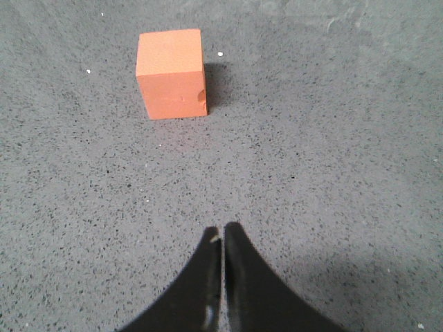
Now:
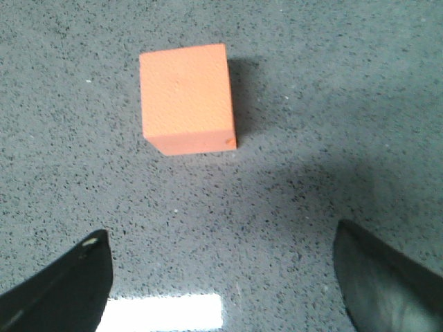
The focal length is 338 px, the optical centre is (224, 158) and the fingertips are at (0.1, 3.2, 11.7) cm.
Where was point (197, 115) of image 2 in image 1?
[176, 64]
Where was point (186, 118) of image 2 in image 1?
[168, 65]
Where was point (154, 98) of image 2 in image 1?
[146, 55]
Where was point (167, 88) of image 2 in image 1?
[156, 50]
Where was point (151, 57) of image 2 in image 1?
[148, 35]
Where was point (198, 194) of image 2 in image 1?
[173, 145]
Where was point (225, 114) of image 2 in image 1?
[197, 63]
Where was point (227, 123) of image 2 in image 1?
[198, 67]
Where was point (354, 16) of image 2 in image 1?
[295, 41]
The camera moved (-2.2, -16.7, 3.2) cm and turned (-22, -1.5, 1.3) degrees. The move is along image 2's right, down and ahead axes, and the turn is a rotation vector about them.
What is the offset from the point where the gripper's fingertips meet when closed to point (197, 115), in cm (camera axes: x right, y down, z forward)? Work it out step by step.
In image 1: (176, 64)
Lens distortion: small
Corrected for the turn = (176, 64) rotated by (22, 1.5, -1.3) degrees = (172, -100)
Disparity in y = -100 - 115 = -215 px
Pixels from centre = -100 - 158 = -258 px
Depth = (focal length · move down - pixels from centre · move ahead) / disparity = (338 · (-16.7) - (-258) · 3.2) / (-215) = (-5644.6 - (-825.6)) / (-215) = -4819 / (-215) = 22.4 cm
Right of the camera = (x - centre x) · depth / focal length = (197 - 224) · 22.4 / 338 = -1.8 cm
Down from the camera = (y - centre y) · depth / focal length = (115 - 158) · 22.4 / 338 = -2.8 cm
From the fingertips = (right, down, depth) - fingertips = (-1.8, -2.8, 22.4) - (0.1, 3.2, 11.7) = (-1.9, -6.0, 10.7) cm
Between the fingers? no
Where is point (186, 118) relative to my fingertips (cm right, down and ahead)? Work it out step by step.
In image 1: (168, 65)
Lens distortion: small
Corrected for the turn = (168, 65) rotated by (22, 1.5, -1.3) degrees = (162, -98)
Disparity in y = -98 - 118 = -216 px
Pixels from centre = -98 - 158 = -256 px
Depth = (focal length · move down - pixels from centre · move ahead) / disparity = (338 · (-16.7) - (-256) · 3.2) / (-216) = (-5644.6 - (-819.2)) / (-216) = -4825.4 / (-216) = 22.3 cm
Right of the camera = (x - centre x) · depth / focal length = (186 - 224) · 22.3 / 338 = -2.5 cm
Down from the camera = (y - centre y) · depth / focal length = (118 - 158) · 22.3 / 338 = -2.6 cm
From the fingertips = (right, down, depth) - fingertips = (-2.5, -2.6, 22.3) - (0.1, 3.2, 11.7) = (-2.6, -5.8, 10.6) cm
Between the fingers? no
